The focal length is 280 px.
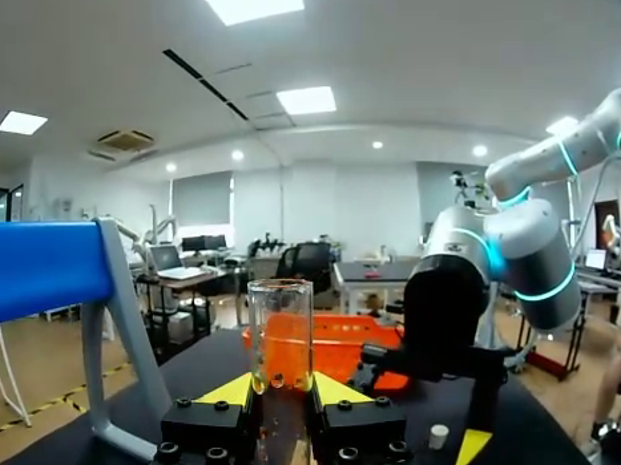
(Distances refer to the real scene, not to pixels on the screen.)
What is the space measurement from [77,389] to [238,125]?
3.60m

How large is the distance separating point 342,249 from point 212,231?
2.69 m

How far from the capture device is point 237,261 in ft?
8.27

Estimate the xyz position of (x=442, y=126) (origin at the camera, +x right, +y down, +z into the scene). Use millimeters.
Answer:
(1873, -1538, 3512)

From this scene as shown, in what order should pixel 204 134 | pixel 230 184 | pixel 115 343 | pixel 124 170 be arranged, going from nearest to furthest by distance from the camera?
1. pixel 115 343
2. pixel 204 134
3. pixel 124 170
4. pixel 230 184

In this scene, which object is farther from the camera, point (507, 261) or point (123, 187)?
point (123, 187)

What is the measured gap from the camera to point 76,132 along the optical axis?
2.63 metres

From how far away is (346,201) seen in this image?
527.9 cm

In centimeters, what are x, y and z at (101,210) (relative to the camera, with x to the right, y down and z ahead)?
(-366.6, -52.4, 403.1)

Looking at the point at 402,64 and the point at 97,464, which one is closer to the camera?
the point at 97,464

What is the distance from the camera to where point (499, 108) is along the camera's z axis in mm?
2683

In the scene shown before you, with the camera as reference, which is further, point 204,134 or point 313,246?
point 204,134

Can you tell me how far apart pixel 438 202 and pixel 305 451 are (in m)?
5.63

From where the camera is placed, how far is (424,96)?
9.221ft

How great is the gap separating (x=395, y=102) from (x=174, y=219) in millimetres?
3062

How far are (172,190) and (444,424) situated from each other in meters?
6.53

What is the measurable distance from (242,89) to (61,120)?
7.426 ft

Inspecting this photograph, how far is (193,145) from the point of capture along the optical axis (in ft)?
13.13

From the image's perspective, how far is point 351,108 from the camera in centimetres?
330.8

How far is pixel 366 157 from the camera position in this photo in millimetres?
5073

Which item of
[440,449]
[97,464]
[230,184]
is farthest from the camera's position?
[230,184]

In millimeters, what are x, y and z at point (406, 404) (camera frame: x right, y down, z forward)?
(152, 252, 352)

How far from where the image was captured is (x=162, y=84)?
2281 mm
